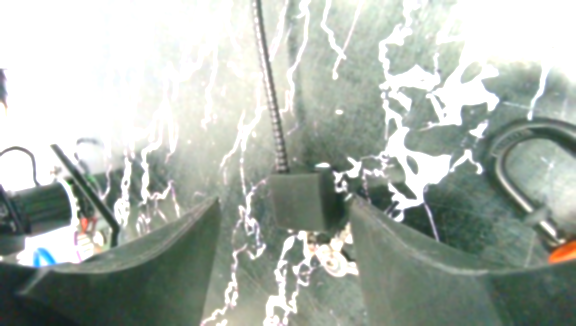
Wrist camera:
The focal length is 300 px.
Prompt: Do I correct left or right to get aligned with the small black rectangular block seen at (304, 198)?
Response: right

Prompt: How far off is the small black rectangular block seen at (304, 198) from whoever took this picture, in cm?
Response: 14.9

